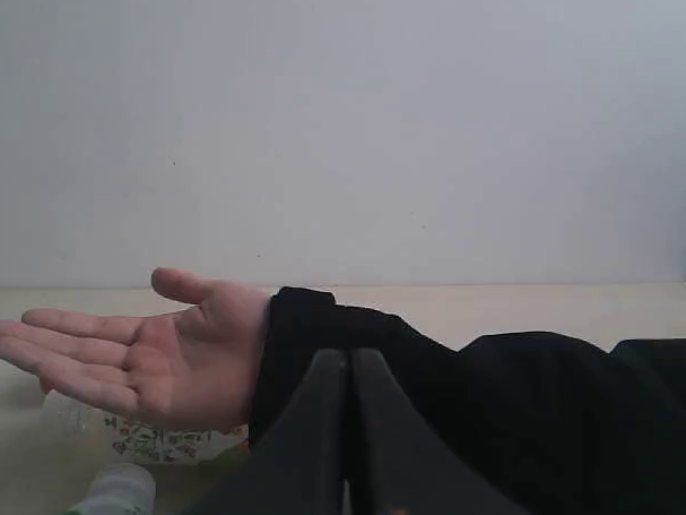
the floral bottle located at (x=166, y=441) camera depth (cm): 41.7
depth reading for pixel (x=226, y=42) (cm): 61.7
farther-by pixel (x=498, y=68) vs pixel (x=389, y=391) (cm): 52.6
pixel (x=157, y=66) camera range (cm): 62.8
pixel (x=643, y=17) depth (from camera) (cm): 59.2
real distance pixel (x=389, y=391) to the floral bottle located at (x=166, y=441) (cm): 36.6
